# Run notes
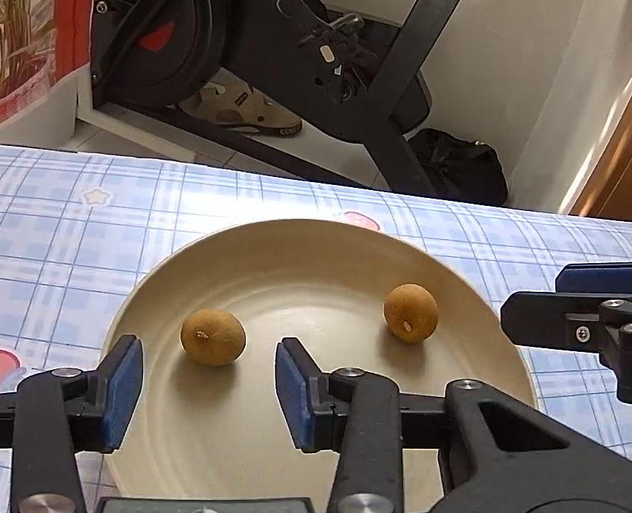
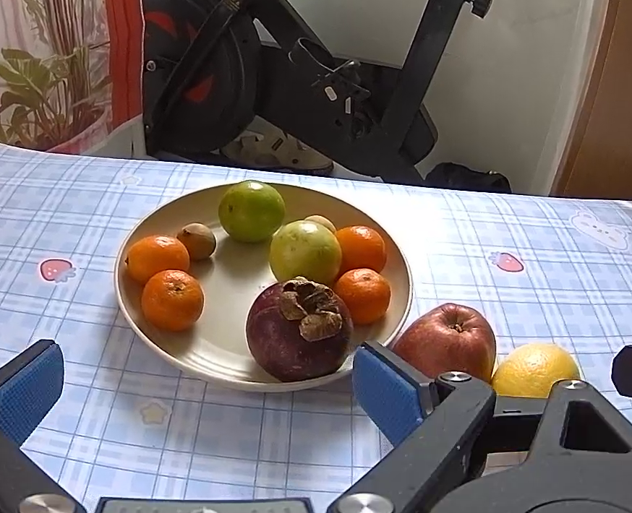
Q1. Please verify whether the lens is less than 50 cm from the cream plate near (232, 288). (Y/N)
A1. Y

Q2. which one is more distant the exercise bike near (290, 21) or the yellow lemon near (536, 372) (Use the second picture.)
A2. exercise bike

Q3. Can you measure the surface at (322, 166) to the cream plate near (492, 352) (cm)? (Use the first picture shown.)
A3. 92.9

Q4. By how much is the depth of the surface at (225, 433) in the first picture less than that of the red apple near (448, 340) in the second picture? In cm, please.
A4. 6.1

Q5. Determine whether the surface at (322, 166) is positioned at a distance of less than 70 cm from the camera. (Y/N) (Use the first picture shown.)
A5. N

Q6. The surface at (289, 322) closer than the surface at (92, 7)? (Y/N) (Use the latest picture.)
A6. Y

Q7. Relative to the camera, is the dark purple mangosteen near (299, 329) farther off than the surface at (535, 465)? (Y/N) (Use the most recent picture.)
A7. Y

